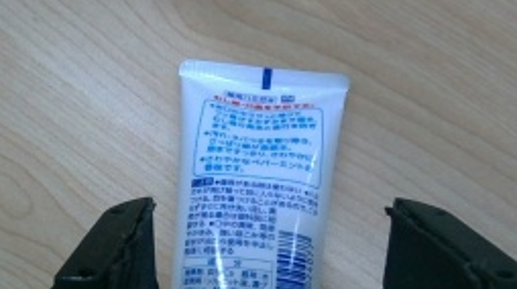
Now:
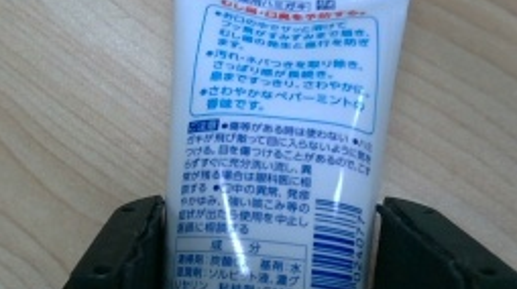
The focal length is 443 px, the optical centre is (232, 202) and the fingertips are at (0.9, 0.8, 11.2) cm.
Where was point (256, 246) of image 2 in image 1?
[238, 262]
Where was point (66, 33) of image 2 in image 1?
[101, 116]
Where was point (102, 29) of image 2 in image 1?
[128, 113]
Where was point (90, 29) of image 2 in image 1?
[119, 113]
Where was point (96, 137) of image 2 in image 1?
[121, 191]
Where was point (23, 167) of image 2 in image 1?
[66, 213]
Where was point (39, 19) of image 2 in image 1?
[81, 106]
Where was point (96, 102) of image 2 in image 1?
[122, 166]
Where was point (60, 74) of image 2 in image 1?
[95, 145]
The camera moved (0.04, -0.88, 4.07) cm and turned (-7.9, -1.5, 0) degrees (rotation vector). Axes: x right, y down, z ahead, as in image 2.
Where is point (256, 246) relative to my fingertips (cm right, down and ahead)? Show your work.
In image 1: (238, 262)
Lens distortion: small
Corrected for the turn = (238, 262) rotated by (7.9, 1.5, 0) degrees = (250, 201)
Disparity in y = 201 − 246 = -45 px
Pixels from centre = 201 − 202 = -1 px
Depth = (focal length × move down − pixels from centre × move ahead) / disparity = (443 × (-0.88) − (-1) × 4.07) / (-45) = (-389.84 − (-4.07)) / (-45) = -385.77 / (-45) = 8.6 cm
Right of the camera = (x − centre x) × depth / focal length = (256 − 232) × 8.6 / 443 = 0.5 cm
Down from the camera = (y − centre y) × depth / focal length = (246 − 202) × 8.6 / 443 = 0.9 cm
From the fingertips = (right, down, depth) − fingertips = (0.5, 0.9, 8.6) − (0.9, 0.8, 11.2) = (-0.4, 0.1, -2.6) cm
Between the fingers? maybe
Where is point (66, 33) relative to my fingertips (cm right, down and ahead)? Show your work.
In image 1: (101, 116)
Lens distortion: small
Corrected for the turn = (101, 116) rotated by (7.9, 1.5, 0) degrees = (109, 51)
Disparity in x = 109 − 66 = 43 px
Pixels from centre = 109 − 232 = -123 px
Depth = (focal length × move right − pixels from centre × move ahead) / disparity = (443 × 0.04 − (-123) × 4.07) / 43 = (17.72 − (-500.61)) / 43 = 518.33 / 43 = 12.1 cm
Right of the camera = (x − centre x) × depth / focal length = (66 − 232) × 12.1 / 443 = -4.5 cm
Down from the camera = (y − centre y) × depth / focal length = (33 − 202) × 12.1 / 443 = -4.6 cm
From the fingertips = (right, down, depth) − fingertips = (-4.5, -4.6, 12.1) − (0.9, 0.8, 11.2) = (-5.4, -5.4, 0.9) cm
Between the fingers? no
